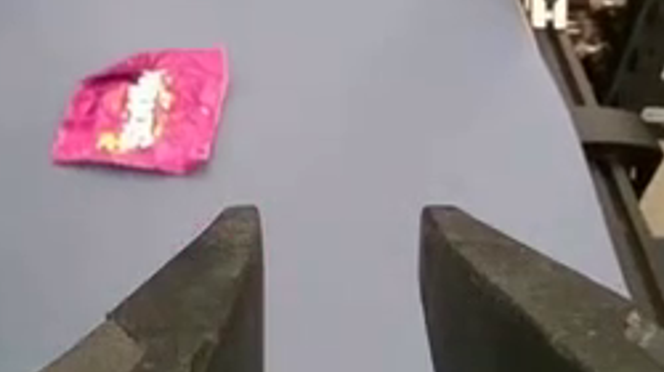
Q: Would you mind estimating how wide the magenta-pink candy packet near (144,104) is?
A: 0.075 metres
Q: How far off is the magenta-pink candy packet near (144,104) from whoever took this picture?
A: 0.422 metres
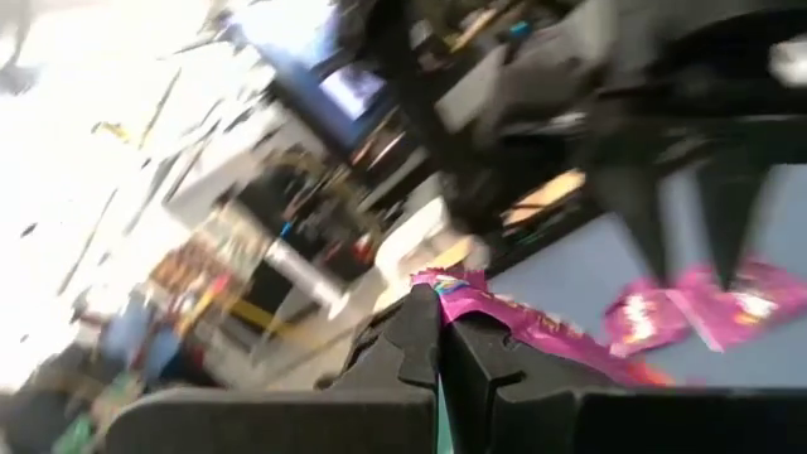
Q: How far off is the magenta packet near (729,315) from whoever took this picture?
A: 0.318 metres
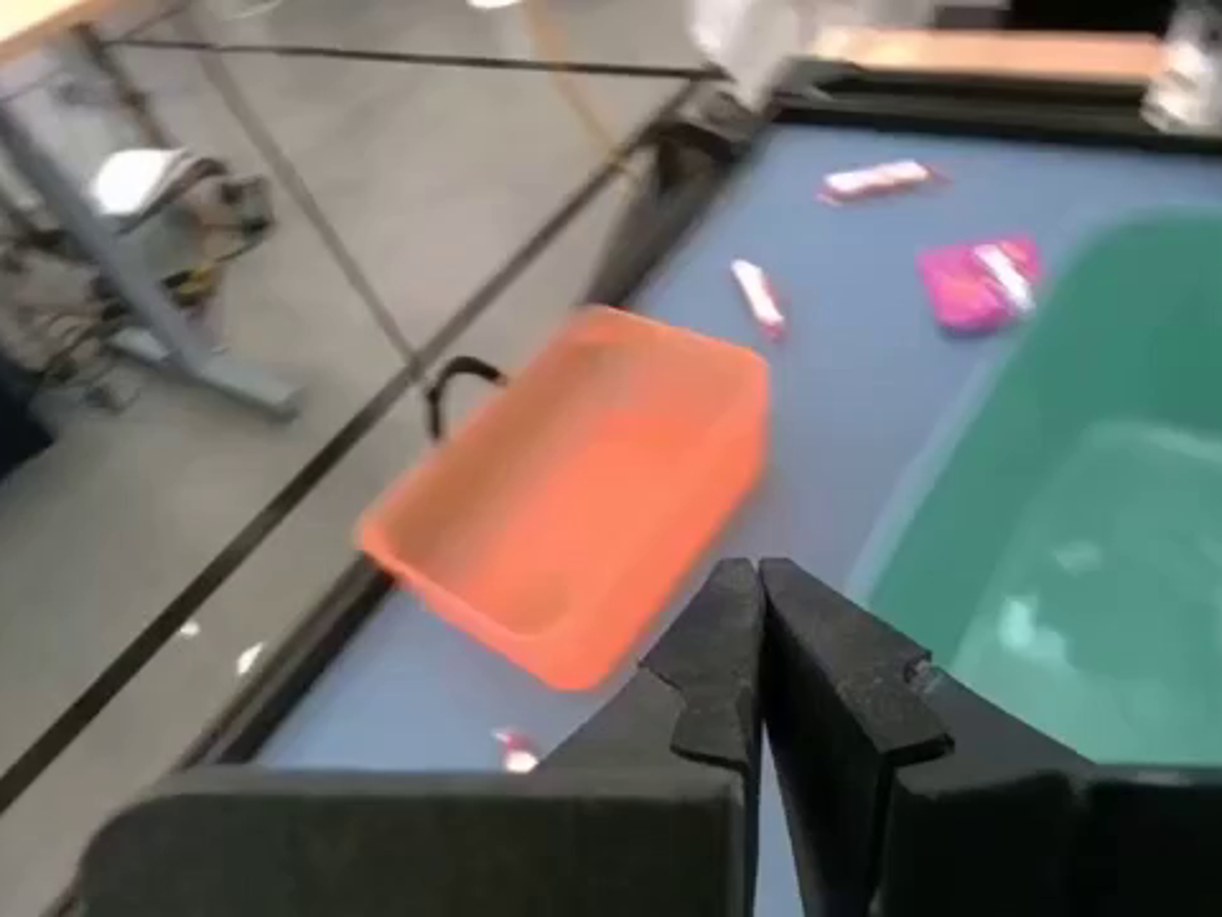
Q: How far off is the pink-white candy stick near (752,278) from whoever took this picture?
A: 0.549 metres
